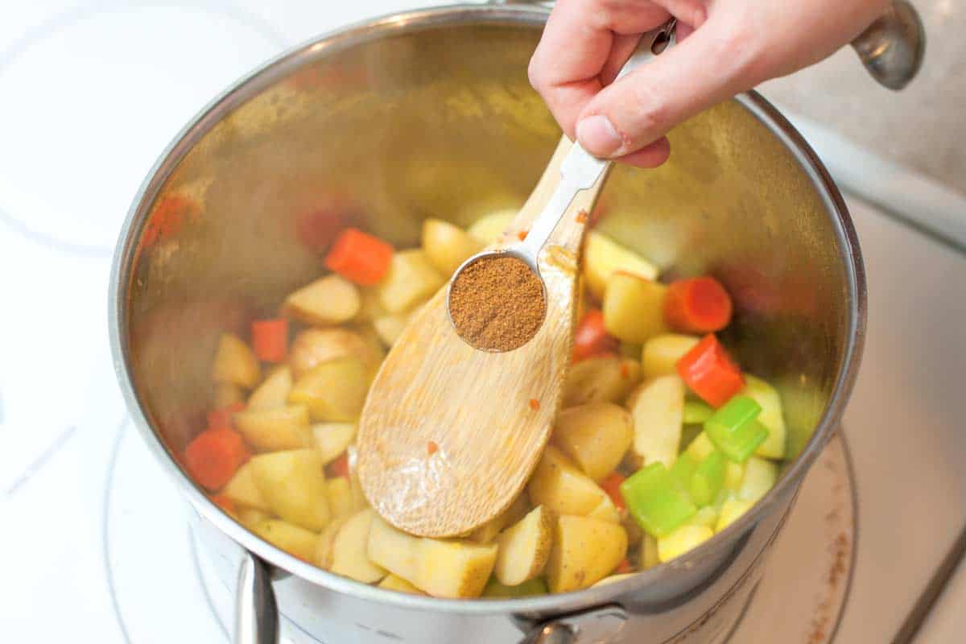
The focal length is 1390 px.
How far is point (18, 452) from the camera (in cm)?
43.6
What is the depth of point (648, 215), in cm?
50.1
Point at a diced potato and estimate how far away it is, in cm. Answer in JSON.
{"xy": [658, 419], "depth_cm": 47.0}
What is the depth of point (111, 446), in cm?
44.1
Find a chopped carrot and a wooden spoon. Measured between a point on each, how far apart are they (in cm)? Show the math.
Chopped carrot: at (710, 372), depth ≈ 47.2 cm
Wooden spoon: at (472, 393), depth ≈ 44.1 cm
Gap across the image ≈ 8.0 cm
Depth gap = 47.2 - 44.1 = 3.1 cm
Distance = √(gap across the image² + depth gap²) = √(8.0² + 3.1²) = 8.6 cm
